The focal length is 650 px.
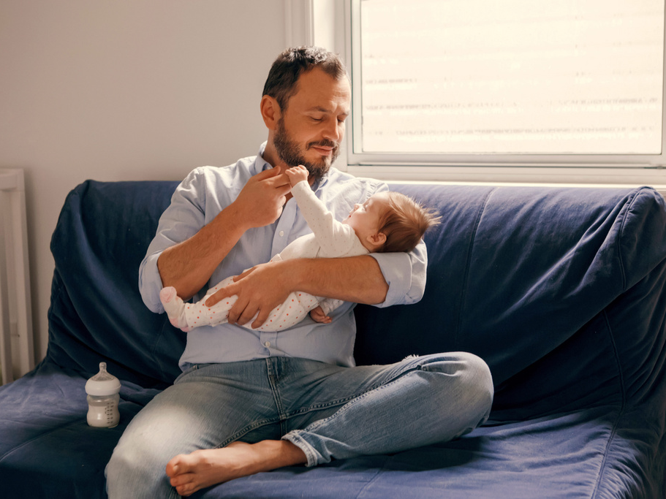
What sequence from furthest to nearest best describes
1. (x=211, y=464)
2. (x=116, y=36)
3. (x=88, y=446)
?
(x=116, y=36), (x=88, y=446), (x=211, y=464)

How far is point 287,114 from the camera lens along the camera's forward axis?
167 cm

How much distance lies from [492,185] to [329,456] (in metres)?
0.94

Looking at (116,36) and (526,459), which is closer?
(526,459)

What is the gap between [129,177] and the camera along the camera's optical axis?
7.97 feet

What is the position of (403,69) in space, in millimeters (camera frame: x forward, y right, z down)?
(2258, 245, -630)

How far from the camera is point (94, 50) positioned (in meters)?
2.40

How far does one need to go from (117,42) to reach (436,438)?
1.84 m

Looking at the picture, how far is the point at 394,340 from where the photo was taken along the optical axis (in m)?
1.71

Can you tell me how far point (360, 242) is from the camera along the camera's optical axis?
5.01 ft

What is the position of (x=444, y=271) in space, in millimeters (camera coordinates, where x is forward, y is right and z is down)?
(1693, 290, 57)

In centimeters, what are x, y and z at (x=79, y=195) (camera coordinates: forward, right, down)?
(208, -82, -18)

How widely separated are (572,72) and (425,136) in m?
0.51

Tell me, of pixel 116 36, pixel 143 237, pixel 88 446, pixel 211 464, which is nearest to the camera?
pixel 211 464

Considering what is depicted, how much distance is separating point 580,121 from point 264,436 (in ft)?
4.64

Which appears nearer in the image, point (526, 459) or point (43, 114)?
point (526, 459)

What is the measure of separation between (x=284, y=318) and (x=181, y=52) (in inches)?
49.5

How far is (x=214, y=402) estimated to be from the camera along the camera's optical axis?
4.59ft

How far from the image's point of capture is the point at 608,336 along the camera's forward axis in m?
1.51

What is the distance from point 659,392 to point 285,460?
893 mm

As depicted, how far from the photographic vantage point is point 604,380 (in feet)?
4.98

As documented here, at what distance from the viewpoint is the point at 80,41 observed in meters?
2.42

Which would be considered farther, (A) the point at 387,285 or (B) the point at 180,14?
(B) the point at 180,14
